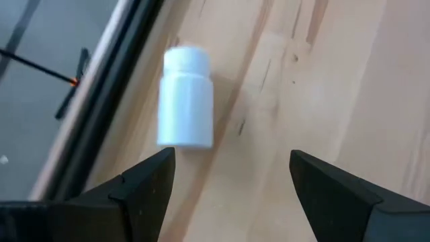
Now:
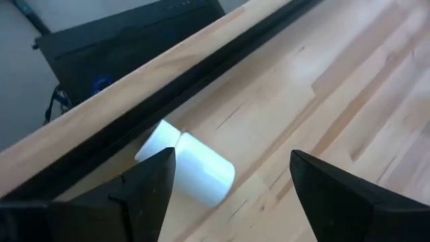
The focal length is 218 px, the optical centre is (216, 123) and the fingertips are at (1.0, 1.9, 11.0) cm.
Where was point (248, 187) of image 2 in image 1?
[265, 48]
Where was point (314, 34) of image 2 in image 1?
out of view
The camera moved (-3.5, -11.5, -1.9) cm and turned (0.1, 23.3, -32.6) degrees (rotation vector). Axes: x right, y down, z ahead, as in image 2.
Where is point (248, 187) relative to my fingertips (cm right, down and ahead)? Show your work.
Match in image 1: (265, 48)
Lens distortion: small
Without the rotation = (265, 48) rotated by (-0.1, -23.3, 32.6) degrees = (211, 64)
Shift in y = 64 - 187 = -123 px
Pixels from centre = 64 - 123 = -59 px
Depth = (focal length * move down - pixels from centre * move ahead) / shift = (218 * (-11.5) - (-59) * (-1.9)) / (-123) = (-2507 - 112.1) / (-123) = -2619.1 / (-123) = 21.3 cm
Right of the camera = (x - centre x) * depth / focal length = (248 - 216) * 21.3 / 218 = 3.1 cm
Down from the camera = (y - centre y) * depth / focal length = (187 - 123) * 21.3 / 218 = 6.3 cm
From the fingertips = (right, down, depth) - fingertips = (3.1, 6.3, 21.3) - (1.0, 1.9, 11.0) = (2.1, 4.4, 10.3) cm
Is that point where the fingertips would close? no
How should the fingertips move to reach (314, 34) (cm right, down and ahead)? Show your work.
Match in image 1: out of view, so can't triangulate
Depth: about 25.7 cm
Right of the camera = (x - centre x) * depth / focal length = (314 - 216) * 25.7 / 218 = 11.6 cm
Down from the camera = (y - centre y) * depth / focal length = (34 - 123) * 25.7 / 218 = -10.5 cm
From the fingertips = (right, down, depth) - fingertips = (11.6, -10.5, 25.7) - (1.0, 1.9, 11.0) = (10.6, -12.4, 14.7) cm
Is that point where the fingertips would close? no
